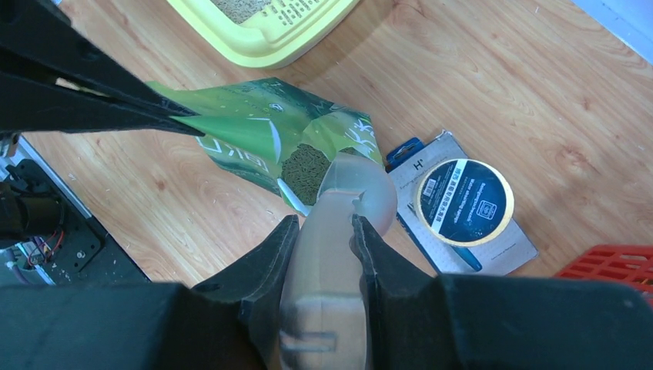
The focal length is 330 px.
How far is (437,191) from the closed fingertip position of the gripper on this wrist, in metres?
0.27

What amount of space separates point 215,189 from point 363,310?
17.71 inches

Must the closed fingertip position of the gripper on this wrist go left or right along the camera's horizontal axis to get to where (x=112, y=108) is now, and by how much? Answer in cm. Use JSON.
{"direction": "left", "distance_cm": 8.9}

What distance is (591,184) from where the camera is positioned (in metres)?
0.43

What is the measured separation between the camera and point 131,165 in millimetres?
517

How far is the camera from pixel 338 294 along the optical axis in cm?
9.1

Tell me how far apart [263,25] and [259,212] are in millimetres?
252

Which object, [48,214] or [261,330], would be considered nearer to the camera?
[261,330]

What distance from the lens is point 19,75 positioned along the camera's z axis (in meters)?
0.11

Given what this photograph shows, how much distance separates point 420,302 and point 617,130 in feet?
1.78

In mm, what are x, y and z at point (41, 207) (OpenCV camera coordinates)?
(-418, 37, 486)

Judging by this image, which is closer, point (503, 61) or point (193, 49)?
point (503, 61)

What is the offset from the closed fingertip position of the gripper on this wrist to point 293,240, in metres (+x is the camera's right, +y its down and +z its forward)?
(-0.005, 0.003, -0.029)

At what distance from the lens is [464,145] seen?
452 mm

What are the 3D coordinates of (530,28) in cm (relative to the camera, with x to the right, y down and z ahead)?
(28.3, -21.0, 44.6)

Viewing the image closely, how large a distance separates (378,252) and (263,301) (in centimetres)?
4.1

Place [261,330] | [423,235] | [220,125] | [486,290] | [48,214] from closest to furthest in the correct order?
[486,290], [261,330], [220,125], [423,235], [48,214]

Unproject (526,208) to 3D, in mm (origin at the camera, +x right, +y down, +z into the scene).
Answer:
(272, 34, 439)

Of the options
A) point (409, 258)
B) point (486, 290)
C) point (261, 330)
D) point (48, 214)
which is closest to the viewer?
point (486, 290)

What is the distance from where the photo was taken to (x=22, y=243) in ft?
1.74

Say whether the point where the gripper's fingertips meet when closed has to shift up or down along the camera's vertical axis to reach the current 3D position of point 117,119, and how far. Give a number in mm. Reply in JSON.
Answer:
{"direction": "up", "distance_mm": 47}

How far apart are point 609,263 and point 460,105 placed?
0.25 meters

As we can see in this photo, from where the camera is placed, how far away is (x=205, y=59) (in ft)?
1.66

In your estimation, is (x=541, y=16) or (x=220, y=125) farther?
(x=541, y=16)

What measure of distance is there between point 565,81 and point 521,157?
0.383ft

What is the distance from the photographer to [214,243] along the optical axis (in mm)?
495

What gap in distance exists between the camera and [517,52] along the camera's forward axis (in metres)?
0.45
